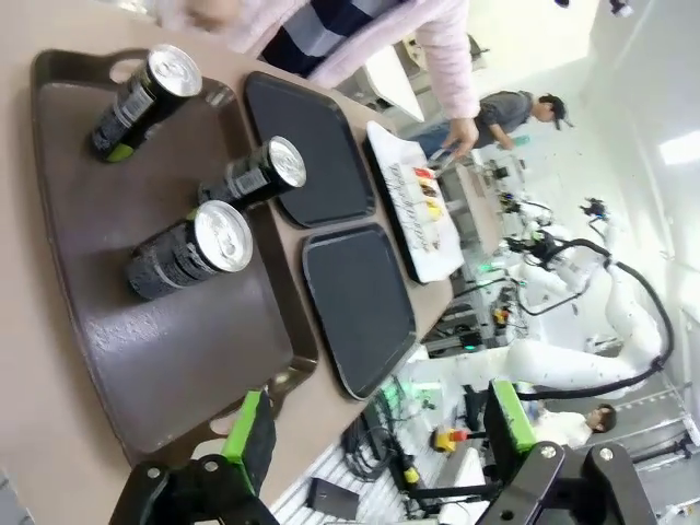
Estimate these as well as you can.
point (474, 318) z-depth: 2602 millimeters
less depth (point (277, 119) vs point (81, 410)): point (81, 410)
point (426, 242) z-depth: 901 millimeters
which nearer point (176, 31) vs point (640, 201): point (176, 31)
